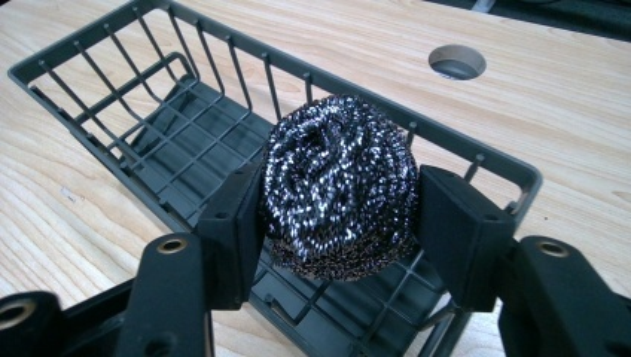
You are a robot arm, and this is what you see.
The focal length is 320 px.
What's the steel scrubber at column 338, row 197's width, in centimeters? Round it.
4 cm
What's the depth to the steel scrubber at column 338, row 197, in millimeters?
87 mm
